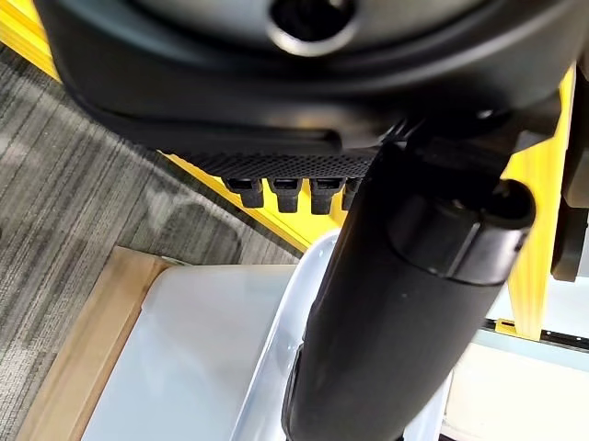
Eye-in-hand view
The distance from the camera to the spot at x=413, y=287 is 2.2 inches.
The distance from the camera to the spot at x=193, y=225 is 23.7 inches.
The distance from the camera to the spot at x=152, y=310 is 13.1 inches.
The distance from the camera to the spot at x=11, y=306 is 16.3 inches.
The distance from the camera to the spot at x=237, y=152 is 2.6 inches.
